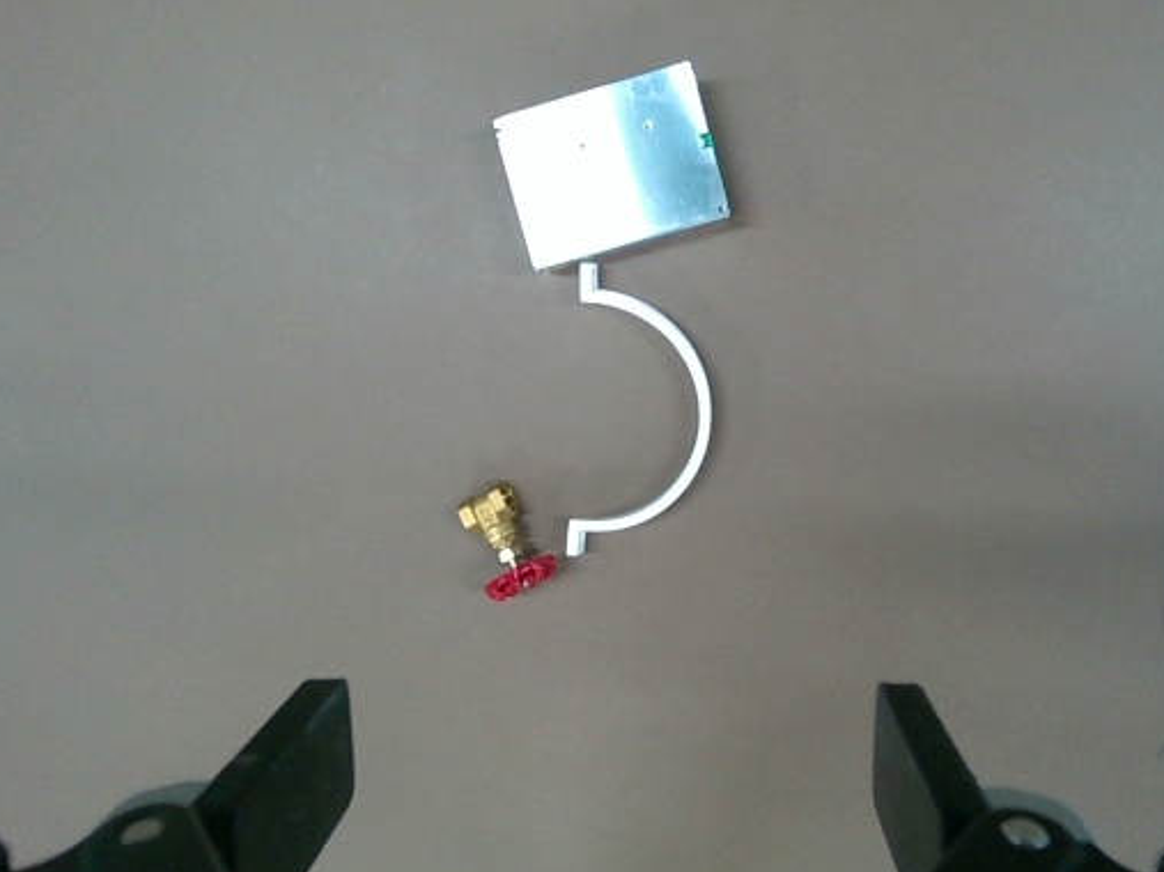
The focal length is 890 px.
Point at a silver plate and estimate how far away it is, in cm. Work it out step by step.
Location: (611, 166)
Endpoints: (514, 197), (710, 139)
Size in pixels = sqrt((710 - 514)^2 + (197 - 139)^2) = 204 px
True size ≈ 12.9 cm
Depth = focal length * true size / size in pixels = 890 * 12.9 / 204 = 56.3 cm
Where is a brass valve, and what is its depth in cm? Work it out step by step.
Location: (494, 512)
Endpoints: (480, 493), (515, 563)
Size in pixels = sqrt((515 - 480)^2 + (563 - 493)^2) = 78 px
True size ≈ 5.3 cm
Depth = focal length * true size / size in pixels = 890 * 5.3 / 78 = 60.5 cm
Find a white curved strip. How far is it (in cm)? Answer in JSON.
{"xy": [593, 294], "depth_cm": 58.5}
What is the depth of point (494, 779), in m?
0.651
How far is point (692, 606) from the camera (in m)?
0.624
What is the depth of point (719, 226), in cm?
59.3
